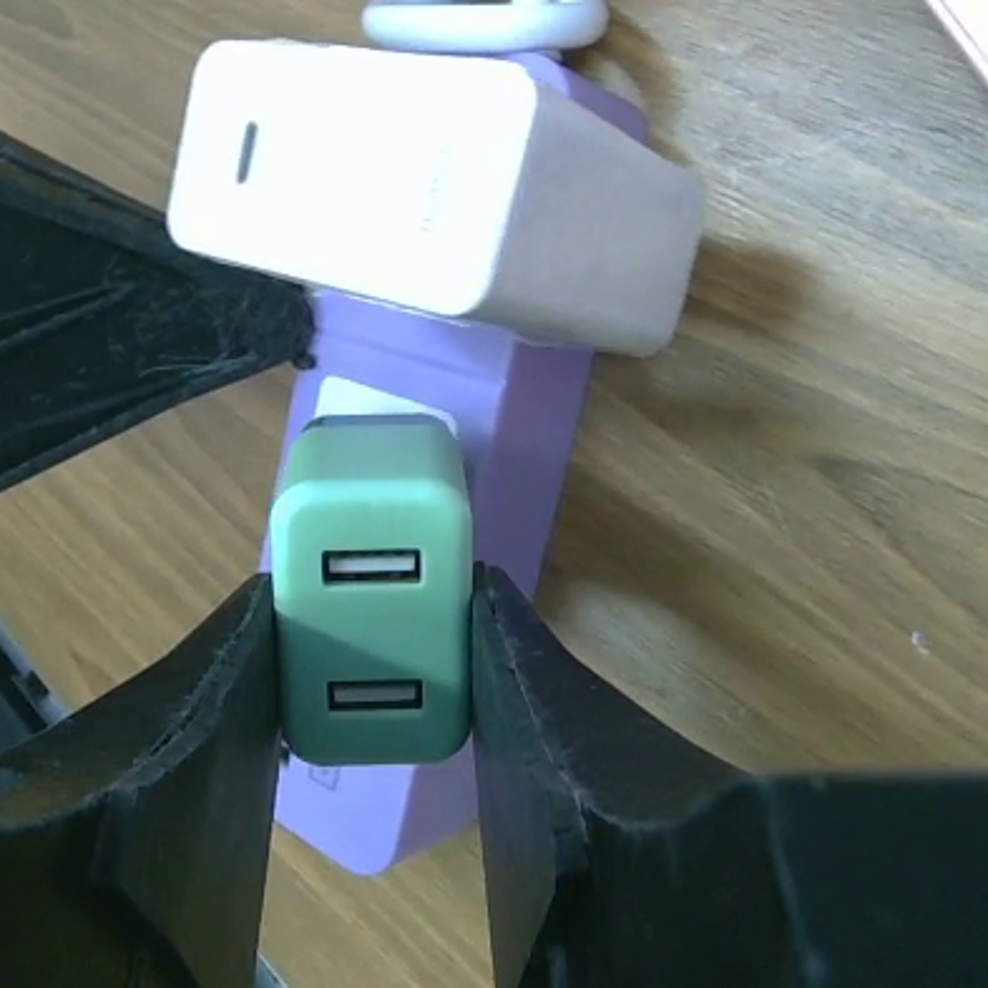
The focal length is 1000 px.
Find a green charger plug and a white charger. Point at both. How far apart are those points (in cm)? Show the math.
Green charger plug: pixel (373, 509), depth ≈ 12.6 cm
White charger: pixel (441, 184), depth ≈ 11.3 cm
Offset in the image plane ≈ 3.8 cm
Depth offset = 12.6 - 11.3 = 1.3 cm
Straight-line distance = √(offset in the image plane² + depth offset²) = √(3.8² + 1.3²) = 4.0 cm
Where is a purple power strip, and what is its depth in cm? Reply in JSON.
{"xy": [506, 395], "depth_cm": 17.7}
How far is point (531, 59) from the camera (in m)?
0.172
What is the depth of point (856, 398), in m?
0.169
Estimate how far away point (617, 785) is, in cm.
7.4
